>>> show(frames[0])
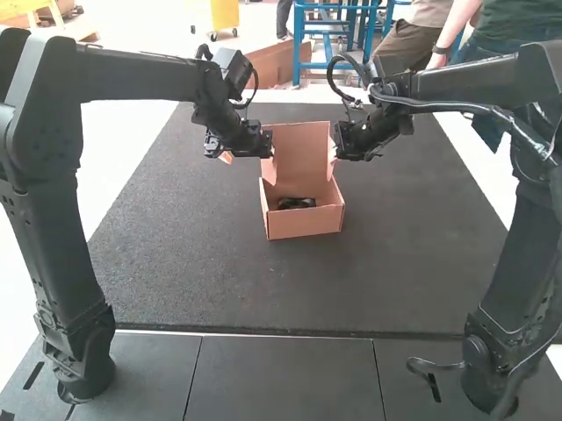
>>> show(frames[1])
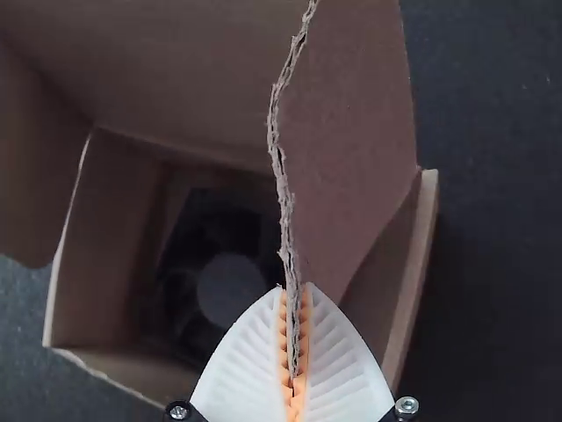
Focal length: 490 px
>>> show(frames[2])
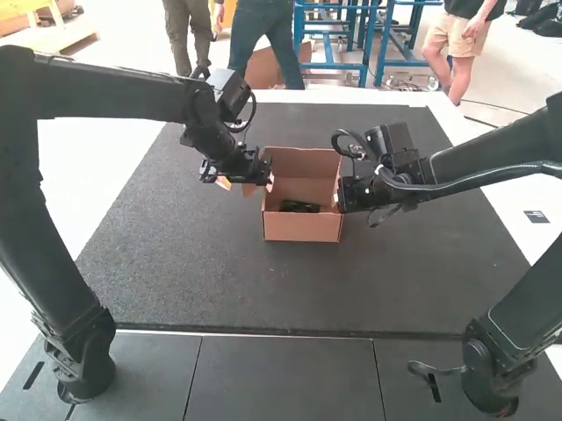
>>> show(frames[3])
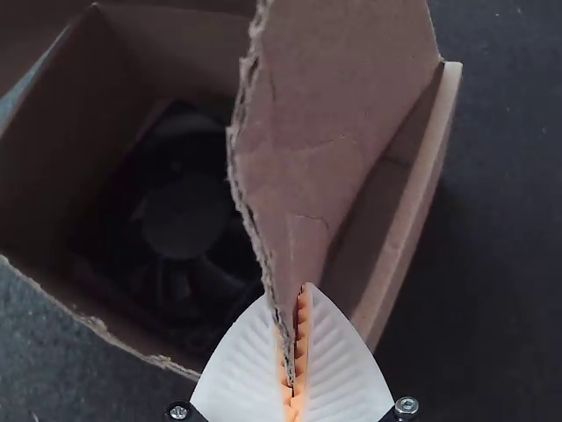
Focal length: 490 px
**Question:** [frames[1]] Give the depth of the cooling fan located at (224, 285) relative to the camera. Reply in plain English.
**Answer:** Somewhere near 28.2 centimetres.

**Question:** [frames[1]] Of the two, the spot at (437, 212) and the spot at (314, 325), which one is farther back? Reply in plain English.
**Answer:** It's the spot at (437, 212).

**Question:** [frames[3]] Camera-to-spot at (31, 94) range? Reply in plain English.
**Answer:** The camera is 18.4 centimetres from the spot at (31, 94).

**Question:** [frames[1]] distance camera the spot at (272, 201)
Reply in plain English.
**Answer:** It's 28.2 centimetres away.

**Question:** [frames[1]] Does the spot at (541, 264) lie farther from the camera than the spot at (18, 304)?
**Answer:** no

